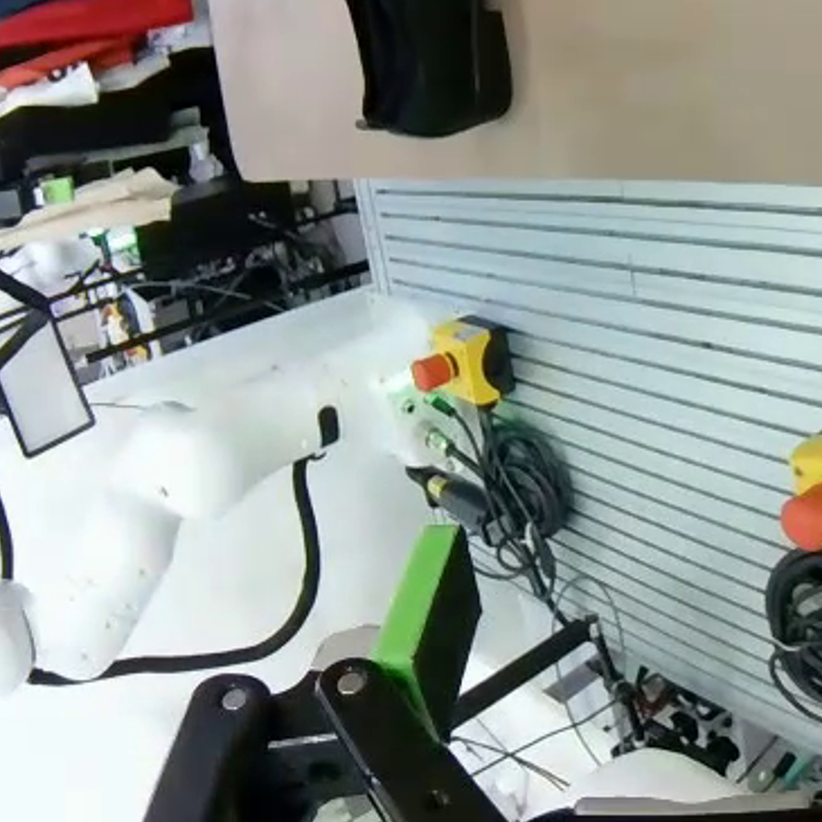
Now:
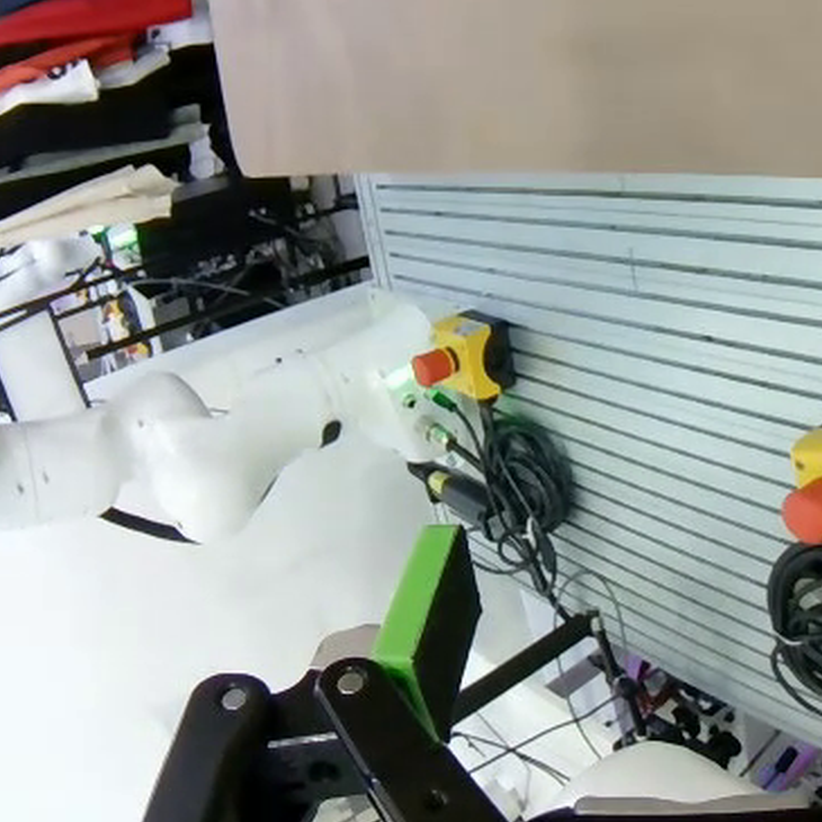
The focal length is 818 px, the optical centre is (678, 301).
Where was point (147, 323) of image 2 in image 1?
[146, 326]
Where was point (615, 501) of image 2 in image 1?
[614, 506]
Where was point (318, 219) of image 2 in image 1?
[318, 223]
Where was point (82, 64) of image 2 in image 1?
[82, 66]
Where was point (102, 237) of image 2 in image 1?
[101, 240]
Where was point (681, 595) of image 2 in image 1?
[679, 601]
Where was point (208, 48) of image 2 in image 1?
[208, 51]
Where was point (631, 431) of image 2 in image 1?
[630, 437]
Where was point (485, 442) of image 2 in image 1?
[484, 447]
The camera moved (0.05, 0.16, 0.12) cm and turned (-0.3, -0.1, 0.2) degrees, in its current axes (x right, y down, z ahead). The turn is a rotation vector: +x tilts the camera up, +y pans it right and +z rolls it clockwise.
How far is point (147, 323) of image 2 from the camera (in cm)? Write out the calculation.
Same point in image 1: (146, 326)
Lens distortion: too large to triangulate
Depth ≈ 261.4 cm
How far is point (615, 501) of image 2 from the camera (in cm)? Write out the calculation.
Same point in image 1: (614, 506)
Lens distortion: small
Corrected for the turn = (614, 506) rotated by (0.3, 0.1, -0.2) degrees = (616, 502)
Parallax in x = 616 - 615 = 1 px, too small to triangulate
Depth ≈ 86.0 cm
